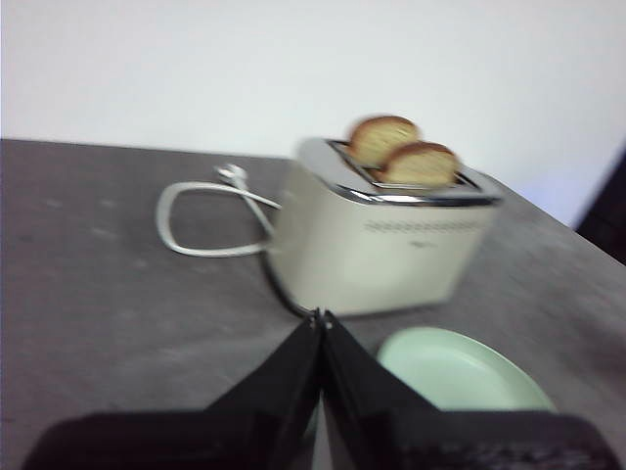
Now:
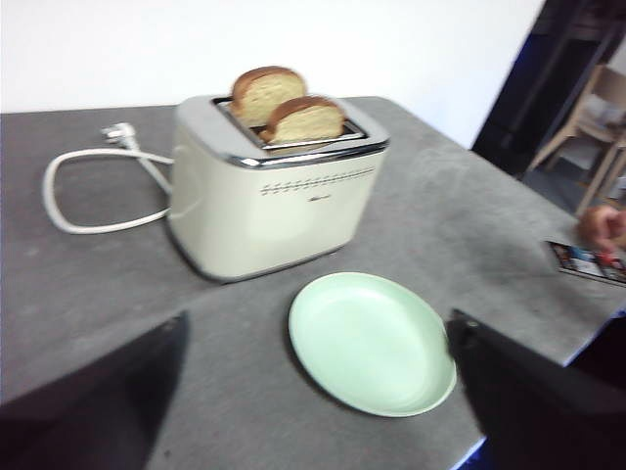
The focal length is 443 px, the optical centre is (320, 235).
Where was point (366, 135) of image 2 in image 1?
[477, 189]
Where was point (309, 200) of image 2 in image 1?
[412, 245]
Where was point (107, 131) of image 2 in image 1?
[220, 171]
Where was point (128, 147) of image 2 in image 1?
[237, 186]
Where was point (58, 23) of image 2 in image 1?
[195, 73]
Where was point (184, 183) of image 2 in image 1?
[289, 215]
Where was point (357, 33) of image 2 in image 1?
[461, 107]
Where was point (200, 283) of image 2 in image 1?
[287, 316]
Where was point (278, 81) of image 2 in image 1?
[395, 130]
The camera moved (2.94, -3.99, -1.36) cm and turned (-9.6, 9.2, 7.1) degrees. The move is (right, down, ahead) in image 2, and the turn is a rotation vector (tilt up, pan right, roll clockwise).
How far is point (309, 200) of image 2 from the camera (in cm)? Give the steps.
Match in image 1: (412, 245)
Lens distortion: small
Corrected for the turn = (412, 245) rotated by (9.6, -9.2, -7.1) degrees = (336, 164)
Parallax in y = 164 − 200 = -36 px
Pixels from centre = 164 − 235 = -71 px
Depth = (focal length × move down − pixels from centre × move ahead) ÷ parallax = (443 × (-3.99) − (-71) × (-1.36)) ÷ (-36) = (-1767.57 − 96.56) ÷ (-36) = -1864.13 ÷ (-36) = 51.8 cm
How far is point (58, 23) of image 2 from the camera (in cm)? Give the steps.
Match in image 1: (195, 73)
Lens distortion: small
Corrected for the turn = (195, 73) rotated by (9.6, -9.2, -7.1) degrees = (72, -8)
Parallax in y = -8 − 23 = -31 px
Pixels from centre = -8 − 235 = -243 px
Depth = (focal length × move down − pixels from centre × move ahead) ÷ parallax = (443 × (-3.99) − (-243) × (-1.36)) ÷ (-31) = (-1767.57 − 330.48) ÷ (-31) = -2098.05 ÷ (-31) = 67.7 cm
